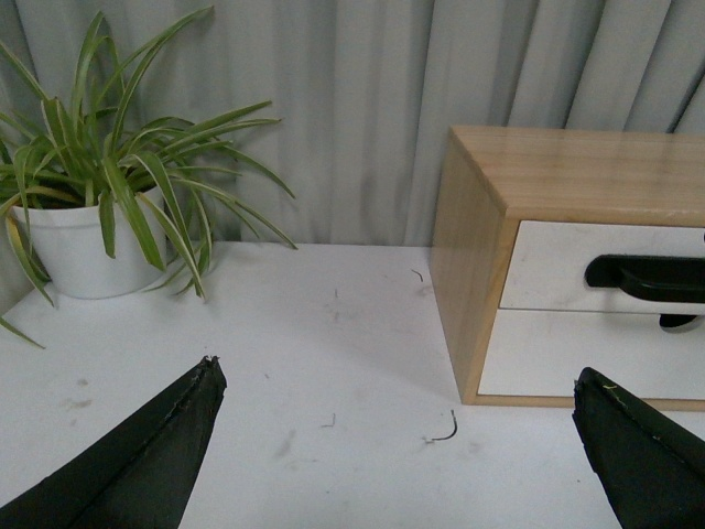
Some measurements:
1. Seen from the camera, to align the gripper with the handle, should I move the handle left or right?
Left
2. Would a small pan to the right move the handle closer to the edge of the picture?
No
